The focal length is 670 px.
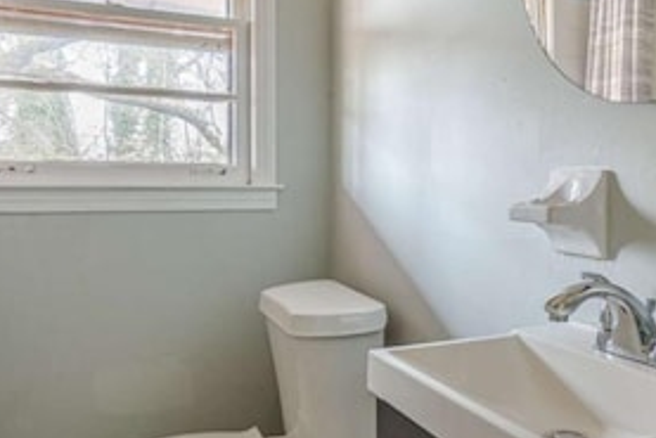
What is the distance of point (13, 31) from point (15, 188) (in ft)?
1.43

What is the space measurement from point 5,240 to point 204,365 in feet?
2.09

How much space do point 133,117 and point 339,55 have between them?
2.10 ft

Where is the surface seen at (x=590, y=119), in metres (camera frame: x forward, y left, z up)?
(1.05, -0.44, 0.17)

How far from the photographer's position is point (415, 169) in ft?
5.50

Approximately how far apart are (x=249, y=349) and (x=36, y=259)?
64cm

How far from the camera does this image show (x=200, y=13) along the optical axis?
2192 mm

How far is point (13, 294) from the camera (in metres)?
2.05

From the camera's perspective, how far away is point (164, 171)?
85.2 inches

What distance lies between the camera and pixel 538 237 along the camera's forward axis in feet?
3.93

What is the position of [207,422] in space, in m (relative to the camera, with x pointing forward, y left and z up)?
(2.19, 0.34, -0.61)

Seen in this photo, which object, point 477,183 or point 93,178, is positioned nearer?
point 477,183

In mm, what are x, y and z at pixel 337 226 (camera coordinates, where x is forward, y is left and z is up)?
(2210, -47, -20)

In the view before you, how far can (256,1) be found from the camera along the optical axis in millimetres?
2187

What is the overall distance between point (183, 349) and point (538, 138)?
1.36m

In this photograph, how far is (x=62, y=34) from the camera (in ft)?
6.88

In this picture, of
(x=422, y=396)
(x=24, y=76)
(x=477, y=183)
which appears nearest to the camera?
(x=422, y=396)

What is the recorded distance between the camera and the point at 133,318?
6.97 feet

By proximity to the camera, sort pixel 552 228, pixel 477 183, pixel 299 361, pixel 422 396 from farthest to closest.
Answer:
pixel 299 361 > pixel 477 183 > pixel 552 228 > pixel 422 396

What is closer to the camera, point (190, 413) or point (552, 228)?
point (552, 228)

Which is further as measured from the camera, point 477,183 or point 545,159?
point 477,183

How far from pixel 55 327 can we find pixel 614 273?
161 centimetres

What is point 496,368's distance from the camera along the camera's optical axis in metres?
1.05
